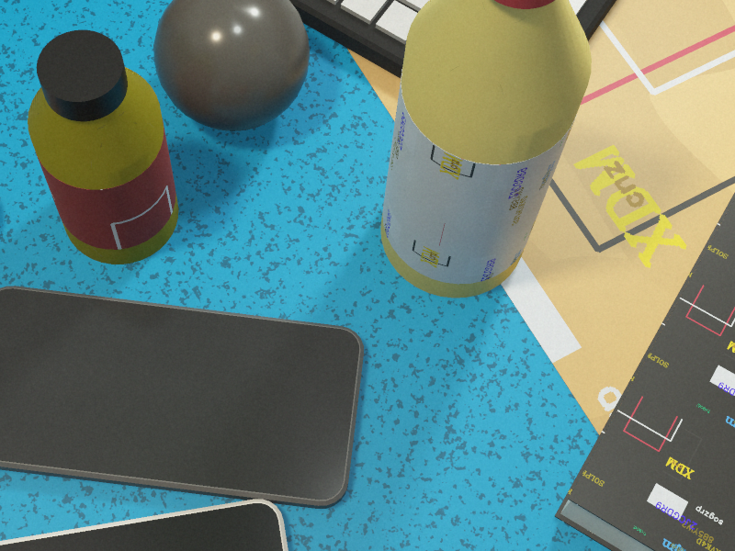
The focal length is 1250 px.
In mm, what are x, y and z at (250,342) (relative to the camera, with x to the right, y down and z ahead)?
(-48, 28, 511)

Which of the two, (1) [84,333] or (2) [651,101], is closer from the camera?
(1) [84,333]

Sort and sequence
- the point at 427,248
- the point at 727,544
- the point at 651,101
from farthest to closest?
1. the point at 651,101
2. the point at 427,248
3. the point at 727,544

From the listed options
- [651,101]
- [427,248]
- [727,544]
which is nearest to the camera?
[727,544]

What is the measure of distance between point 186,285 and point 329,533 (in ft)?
0.398

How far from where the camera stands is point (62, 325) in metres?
0.510

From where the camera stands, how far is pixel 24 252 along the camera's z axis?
1.742ft

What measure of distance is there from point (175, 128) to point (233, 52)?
0.067m

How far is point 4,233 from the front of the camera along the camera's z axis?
534mm

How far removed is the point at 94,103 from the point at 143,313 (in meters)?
0.109

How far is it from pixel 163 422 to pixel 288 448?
0.166 feet

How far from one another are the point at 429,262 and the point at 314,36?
0.141m

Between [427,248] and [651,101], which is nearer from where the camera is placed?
[427,248]

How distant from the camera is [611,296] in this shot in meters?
0.536

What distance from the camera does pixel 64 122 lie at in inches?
17.59

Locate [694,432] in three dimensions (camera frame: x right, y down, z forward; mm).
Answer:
(126, 61, 483)

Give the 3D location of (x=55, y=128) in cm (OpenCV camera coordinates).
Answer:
(-11.2, -5.3, 45.0)

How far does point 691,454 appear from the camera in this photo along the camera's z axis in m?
0.479

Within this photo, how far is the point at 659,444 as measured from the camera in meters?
0.480

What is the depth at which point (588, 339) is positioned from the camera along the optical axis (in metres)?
0.528

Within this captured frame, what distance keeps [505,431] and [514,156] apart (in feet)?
0.444

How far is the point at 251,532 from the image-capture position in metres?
0.479
